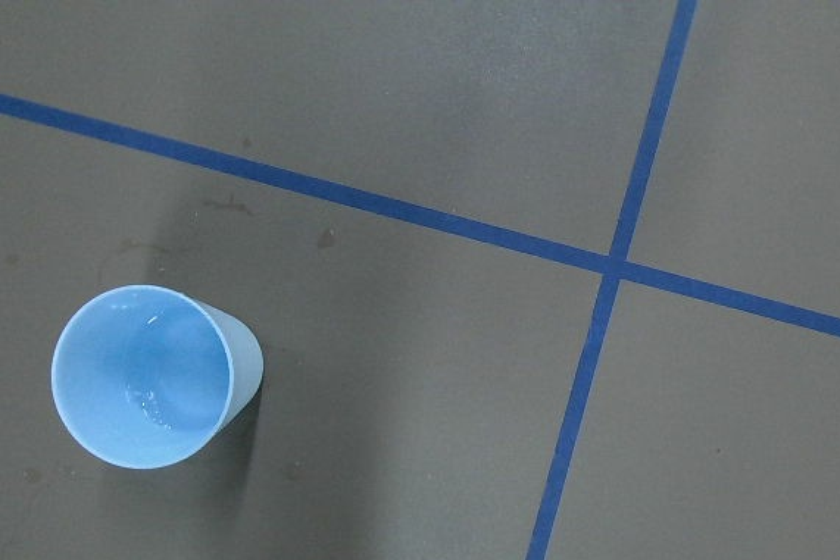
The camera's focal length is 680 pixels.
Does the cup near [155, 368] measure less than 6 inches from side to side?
Yep.
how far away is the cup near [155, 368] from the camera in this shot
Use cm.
35.7 centimetres.
